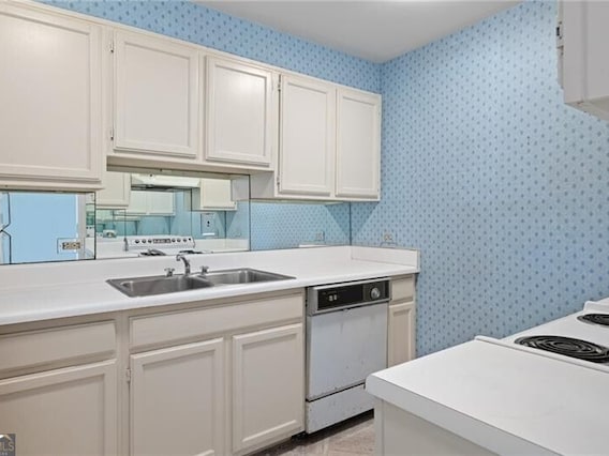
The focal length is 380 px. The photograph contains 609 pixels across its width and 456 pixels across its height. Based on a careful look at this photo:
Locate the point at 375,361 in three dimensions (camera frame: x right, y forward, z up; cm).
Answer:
(45, 238, -84)

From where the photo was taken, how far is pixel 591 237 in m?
1.91

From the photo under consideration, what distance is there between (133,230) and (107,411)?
3.34 ft

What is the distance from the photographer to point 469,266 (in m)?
2.42

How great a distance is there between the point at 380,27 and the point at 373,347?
6.75ft

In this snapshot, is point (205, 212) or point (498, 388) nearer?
point (498, 388)

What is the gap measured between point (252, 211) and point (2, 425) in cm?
171

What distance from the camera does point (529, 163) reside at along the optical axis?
213 centimetres

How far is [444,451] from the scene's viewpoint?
28.8 inches

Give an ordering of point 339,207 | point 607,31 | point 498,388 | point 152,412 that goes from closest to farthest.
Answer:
1. point 607,31
2. point 498,388
3. point 152,412
4. point 339,207

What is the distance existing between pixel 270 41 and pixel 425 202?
5.02 feet

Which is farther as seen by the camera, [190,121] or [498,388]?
[190,121]

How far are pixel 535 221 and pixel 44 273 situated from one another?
257cm

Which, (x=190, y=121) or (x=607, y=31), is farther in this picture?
(x=190, y=121)

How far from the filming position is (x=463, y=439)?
0.70 m

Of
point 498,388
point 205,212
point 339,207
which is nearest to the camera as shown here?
point 498,388

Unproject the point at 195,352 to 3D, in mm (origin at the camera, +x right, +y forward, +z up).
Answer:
(-492, 1677, -563)

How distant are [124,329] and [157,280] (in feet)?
1.87

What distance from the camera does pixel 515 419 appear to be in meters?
0.66

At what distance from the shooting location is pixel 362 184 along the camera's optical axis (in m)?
2.84

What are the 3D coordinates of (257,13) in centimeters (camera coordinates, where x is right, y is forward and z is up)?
(-29, 232, 133)

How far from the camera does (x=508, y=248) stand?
223 cm

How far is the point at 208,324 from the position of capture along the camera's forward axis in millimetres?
1715
